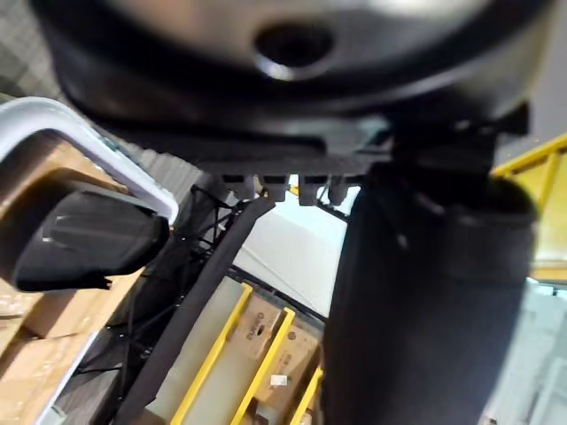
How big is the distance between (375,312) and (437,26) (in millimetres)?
49

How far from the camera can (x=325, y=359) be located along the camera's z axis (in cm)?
7.1

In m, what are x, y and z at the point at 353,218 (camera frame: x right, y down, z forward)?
(0.013, -0.002, 0.061)

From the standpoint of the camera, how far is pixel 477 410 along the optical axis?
0.163 ft

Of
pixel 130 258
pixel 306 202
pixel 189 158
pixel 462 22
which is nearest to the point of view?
pixel 462 22

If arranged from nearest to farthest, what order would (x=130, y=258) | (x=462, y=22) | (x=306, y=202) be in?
(x=462, y=22)
(x=306, y=202)
(x=130, y=258)

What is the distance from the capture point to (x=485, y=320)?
4.6cm

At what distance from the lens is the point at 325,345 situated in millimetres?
72

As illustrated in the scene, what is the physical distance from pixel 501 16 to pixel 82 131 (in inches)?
17.22

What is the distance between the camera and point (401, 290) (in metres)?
0.05

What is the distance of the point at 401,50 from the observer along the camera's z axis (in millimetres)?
41

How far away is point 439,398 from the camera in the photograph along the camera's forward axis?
0.167 ft

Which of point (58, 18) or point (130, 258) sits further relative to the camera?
point (130, 258)

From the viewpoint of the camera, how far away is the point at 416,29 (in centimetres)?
3.9

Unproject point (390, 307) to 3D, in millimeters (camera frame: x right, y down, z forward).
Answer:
(18, 16, 51)

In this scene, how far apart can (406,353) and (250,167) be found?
55mm

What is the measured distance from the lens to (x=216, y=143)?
5.4cm

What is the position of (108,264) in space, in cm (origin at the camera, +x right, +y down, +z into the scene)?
(-31.4, 6.4, 44.5)

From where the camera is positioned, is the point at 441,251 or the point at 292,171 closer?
the point at 441,251

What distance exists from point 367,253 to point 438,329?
1.8cm

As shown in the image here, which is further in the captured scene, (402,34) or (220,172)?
(220,172)

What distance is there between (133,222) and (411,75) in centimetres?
49.4
